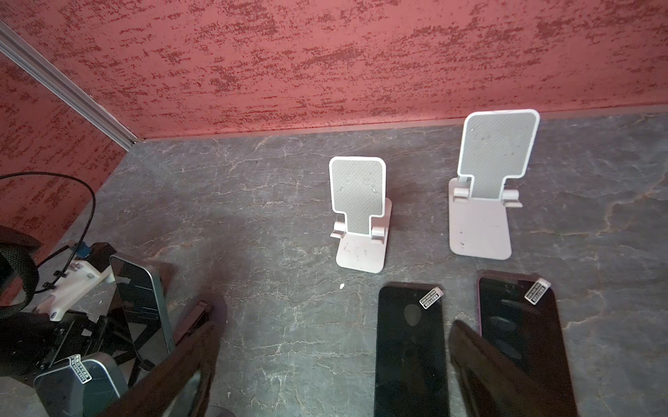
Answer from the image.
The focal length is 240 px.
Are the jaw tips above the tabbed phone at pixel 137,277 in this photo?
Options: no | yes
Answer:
no
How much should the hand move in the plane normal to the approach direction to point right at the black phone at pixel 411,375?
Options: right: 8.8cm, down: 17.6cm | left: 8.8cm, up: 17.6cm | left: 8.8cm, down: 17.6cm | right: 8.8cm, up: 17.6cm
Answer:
right: 8.8cm, down: 17.6cm
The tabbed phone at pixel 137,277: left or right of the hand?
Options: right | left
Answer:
left
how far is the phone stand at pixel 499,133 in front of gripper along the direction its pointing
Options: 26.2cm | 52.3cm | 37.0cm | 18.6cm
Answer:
18.6cm
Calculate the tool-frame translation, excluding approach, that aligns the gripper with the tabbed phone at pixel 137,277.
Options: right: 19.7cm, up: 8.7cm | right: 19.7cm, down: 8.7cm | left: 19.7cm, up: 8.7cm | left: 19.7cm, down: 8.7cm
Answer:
left: 19.7cm, down: 8.7cm
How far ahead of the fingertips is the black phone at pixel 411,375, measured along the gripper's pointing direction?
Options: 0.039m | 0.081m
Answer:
0.081m
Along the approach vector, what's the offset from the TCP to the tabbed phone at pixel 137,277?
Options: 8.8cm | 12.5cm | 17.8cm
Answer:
12.5cm
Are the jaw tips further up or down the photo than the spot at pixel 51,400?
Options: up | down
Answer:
up
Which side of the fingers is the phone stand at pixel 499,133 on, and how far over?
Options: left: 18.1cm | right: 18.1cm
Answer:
right: 18.1cm
